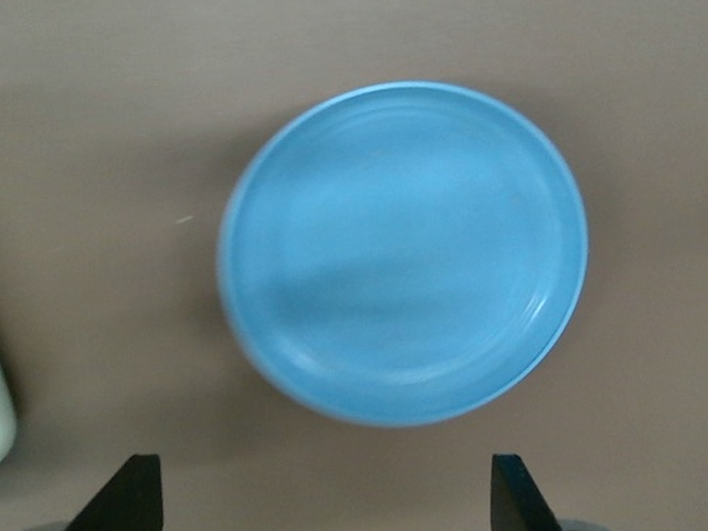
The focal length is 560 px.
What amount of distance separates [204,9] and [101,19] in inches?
2.04

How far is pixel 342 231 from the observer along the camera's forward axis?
32.1 centimetres

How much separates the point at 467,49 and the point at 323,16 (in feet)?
0.255

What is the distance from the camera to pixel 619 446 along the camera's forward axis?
390mm

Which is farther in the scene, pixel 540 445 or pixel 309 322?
pixel 540 445

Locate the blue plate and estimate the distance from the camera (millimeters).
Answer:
(401,248), 326 millimeters

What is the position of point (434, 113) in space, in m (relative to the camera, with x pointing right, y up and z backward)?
(0.043, 0.080, -0.292)

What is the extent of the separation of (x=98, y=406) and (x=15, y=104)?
0.613 feet

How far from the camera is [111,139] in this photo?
11.84 inches

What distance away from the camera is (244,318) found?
316 mm

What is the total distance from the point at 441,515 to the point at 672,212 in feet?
0.850

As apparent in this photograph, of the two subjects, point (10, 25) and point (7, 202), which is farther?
point (7, 202)

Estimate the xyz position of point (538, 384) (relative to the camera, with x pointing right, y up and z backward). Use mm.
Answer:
(122, -79, -369)

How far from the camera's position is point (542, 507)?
12.1 cm

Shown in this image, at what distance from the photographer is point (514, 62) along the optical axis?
0.296 meters

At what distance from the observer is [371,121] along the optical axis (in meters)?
0.293

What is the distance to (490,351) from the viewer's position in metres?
0.348

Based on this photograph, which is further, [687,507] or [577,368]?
[687,507]
